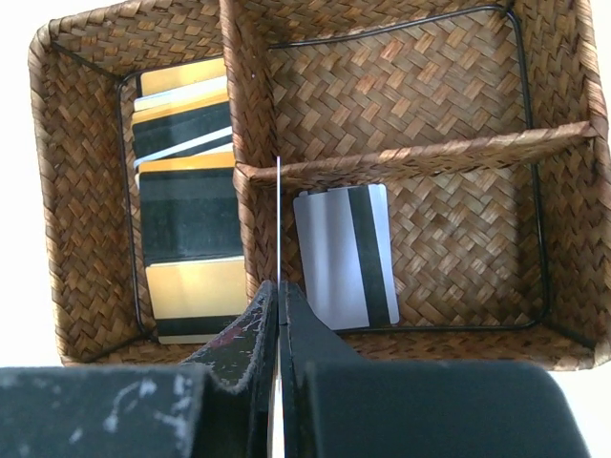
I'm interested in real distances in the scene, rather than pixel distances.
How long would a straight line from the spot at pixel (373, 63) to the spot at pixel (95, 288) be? Approximately 0.215 m.
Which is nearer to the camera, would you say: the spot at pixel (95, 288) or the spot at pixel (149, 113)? The spot at pixel (95, 288).
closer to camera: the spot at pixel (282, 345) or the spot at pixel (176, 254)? The spot at pixel (282, 345).
